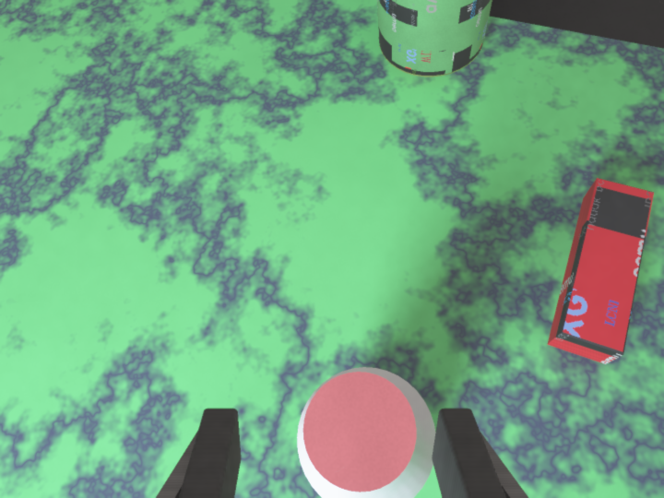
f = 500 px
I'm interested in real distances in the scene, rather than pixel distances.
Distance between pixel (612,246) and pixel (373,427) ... 161 mm
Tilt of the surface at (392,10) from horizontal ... 90 degrees
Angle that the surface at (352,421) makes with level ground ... 0 degrees
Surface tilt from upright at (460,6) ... 0 degrees
